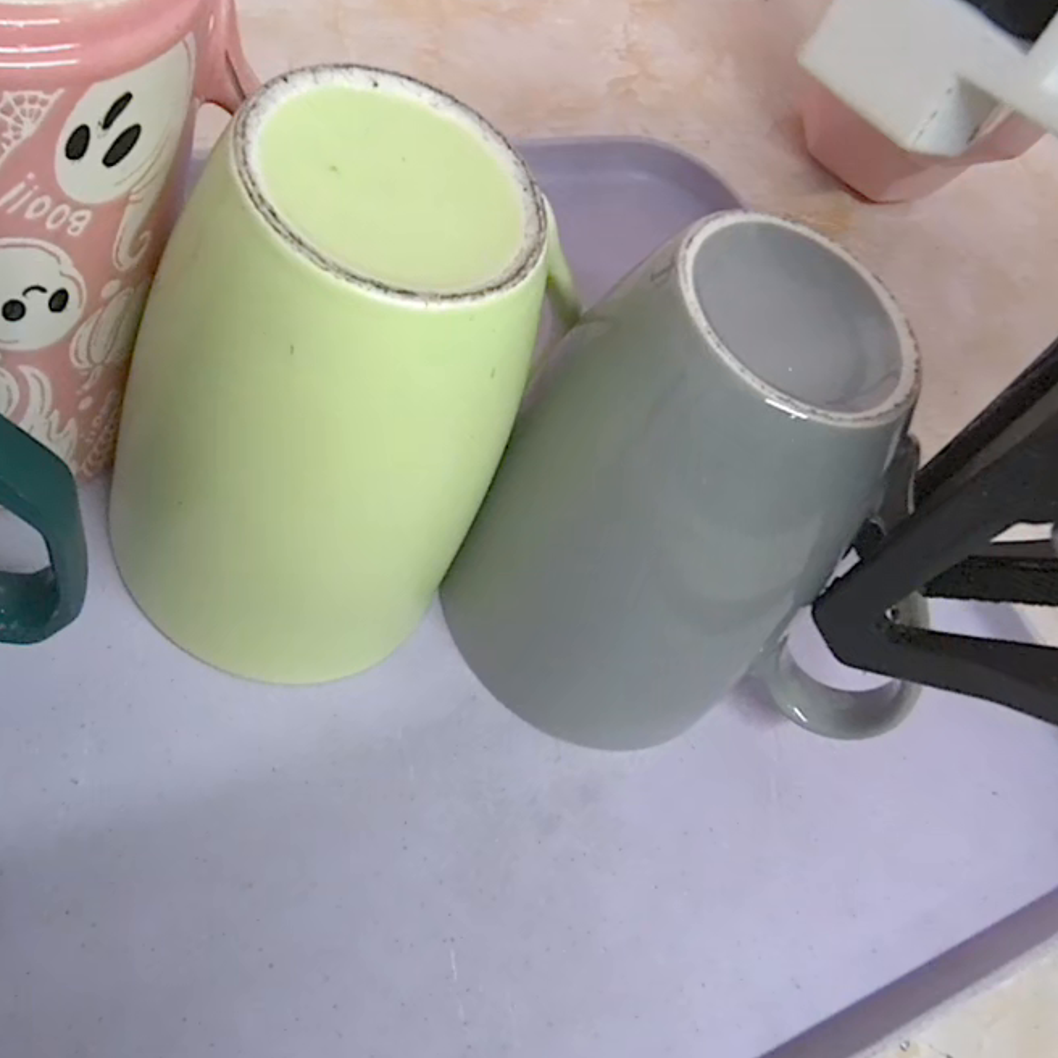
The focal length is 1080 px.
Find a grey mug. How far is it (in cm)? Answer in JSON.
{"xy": [673, 513], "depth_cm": 20.4}
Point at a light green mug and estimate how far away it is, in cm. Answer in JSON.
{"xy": [323, 399], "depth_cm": 18.5}
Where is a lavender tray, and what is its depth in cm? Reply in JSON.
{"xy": [186, 984], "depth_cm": 20.9}
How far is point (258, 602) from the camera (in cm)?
22.5
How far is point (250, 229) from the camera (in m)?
0.175
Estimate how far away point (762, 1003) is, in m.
0.244
